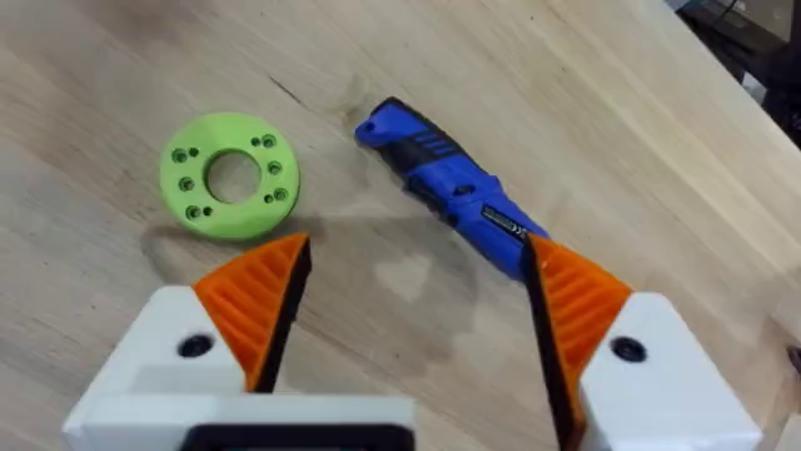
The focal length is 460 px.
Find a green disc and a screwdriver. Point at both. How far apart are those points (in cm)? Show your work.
Green disc: pixel (230, 176), depth ≈ 31.8 cm
Screwdriver: pixel (453, 189), depth ≈ 32.3 cm
Difference across the image ≈ 15.5 cm
Depth difference = 32.3 − 31.8 = 0.5 cm
Total distance = √(difference across the image² + depth difference²) = √(15.5² + 0.5²) = 15.5 cm
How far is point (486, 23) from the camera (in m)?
0.382
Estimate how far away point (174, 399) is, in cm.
9.9
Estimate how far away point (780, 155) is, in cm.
48.6
